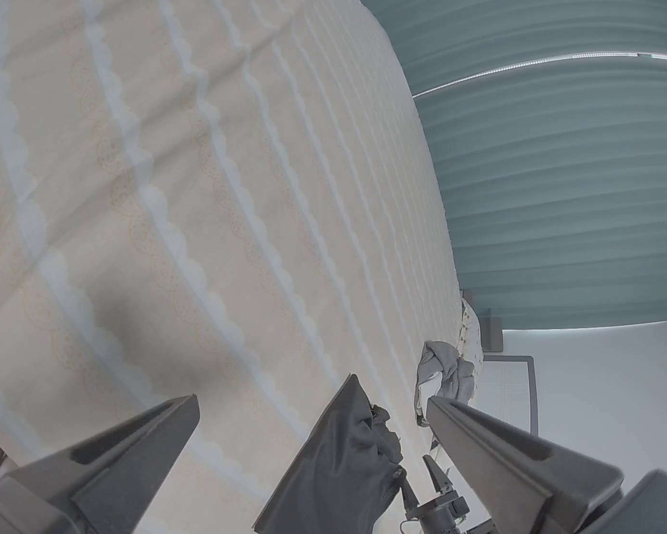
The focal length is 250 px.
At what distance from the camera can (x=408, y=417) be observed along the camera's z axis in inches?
20.65

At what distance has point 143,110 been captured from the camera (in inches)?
5.18

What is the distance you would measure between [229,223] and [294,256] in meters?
0.081

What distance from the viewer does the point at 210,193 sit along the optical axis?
181 mm

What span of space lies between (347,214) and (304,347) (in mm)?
196

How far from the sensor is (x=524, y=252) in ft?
4.564

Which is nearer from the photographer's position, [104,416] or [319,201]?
[104,416]

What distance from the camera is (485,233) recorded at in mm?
1478

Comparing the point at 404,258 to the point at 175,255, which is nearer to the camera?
the point at 175,255

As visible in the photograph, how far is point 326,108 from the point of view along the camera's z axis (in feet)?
1.128

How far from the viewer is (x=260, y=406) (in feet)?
0.644

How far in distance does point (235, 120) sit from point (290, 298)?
181 mm

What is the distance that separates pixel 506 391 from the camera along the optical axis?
47.19 inches

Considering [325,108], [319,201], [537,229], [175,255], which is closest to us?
[175,255]

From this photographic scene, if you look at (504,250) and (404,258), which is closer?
(404,258)

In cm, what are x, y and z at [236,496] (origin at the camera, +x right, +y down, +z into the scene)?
(-8.0, 20.0, 15.5)

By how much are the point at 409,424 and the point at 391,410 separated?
0.508ft

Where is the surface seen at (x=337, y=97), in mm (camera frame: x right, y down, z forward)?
(11, -286, 378)

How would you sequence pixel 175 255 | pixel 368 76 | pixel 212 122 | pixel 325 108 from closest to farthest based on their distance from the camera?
pixel 175 255, pixel 212 122, pixel 325 108, pixel 368 76

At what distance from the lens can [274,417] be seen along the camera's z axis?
207 millimetres

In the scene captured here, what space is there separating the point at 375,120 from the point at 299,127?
1.039 ft

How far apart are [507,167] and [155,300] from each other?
66.11 inches

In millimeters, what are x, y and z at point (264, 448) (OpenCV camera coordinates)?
(-61, 168, 191)
